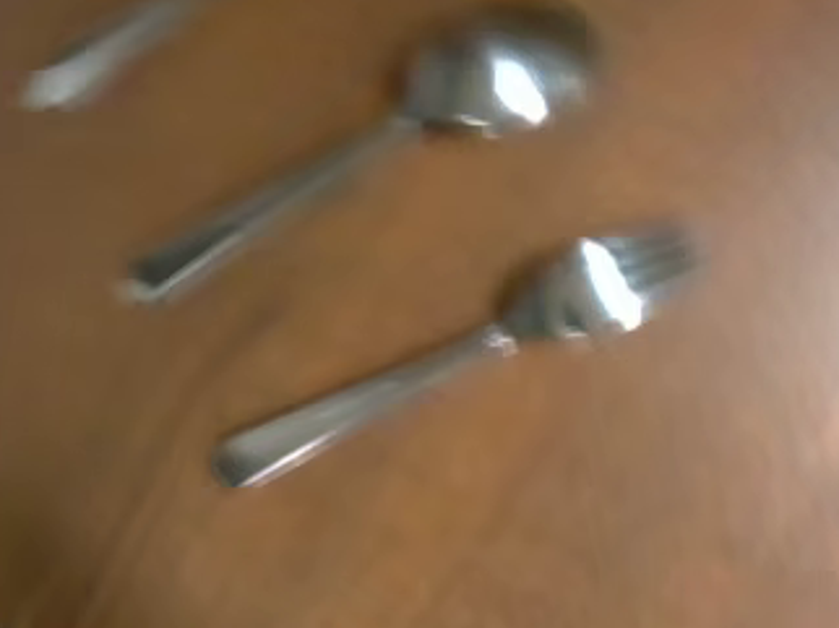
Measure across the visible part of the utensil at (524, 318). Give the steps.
Real span ≈ 17.7 cm
Endpoints: (224, 443), (691, 250)
Apparent span = √((691 - 224)² + (443 - 250)²) = 505 px
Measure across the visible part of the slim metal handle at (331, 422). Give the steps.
Real span ≈ 11.7 cm
Endpoints: (217, 473), (515, 342)
Apparent span = √((515 - 217)² + (473 - 342)²) = 326 px
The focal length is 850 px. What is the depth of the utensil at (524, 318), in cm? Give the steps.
Depth = focal length · real span / apparent span = 850 · 17.7 / 505 = 29.8 cm
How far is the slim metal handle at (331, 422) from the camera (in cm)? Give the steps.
Depth = focal length · real span / apparent span = 850 · 11.7 / 326 = 30.5 cm
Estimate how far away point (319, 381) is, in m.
0.303
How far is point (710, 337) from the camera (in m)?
0.286
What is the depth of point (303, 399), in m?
0.303
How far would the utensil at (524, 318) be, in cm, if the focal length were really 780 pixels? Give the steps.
Depth = focal length · real span / apparent span = 780 · 17.7 / 505 = 27.3 cm
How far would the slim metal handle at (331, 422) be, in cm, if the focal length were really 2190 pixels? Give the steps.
Depth = focal length · real span / apparent span = 2190 · 11.7 / 326 = 78.6 cm
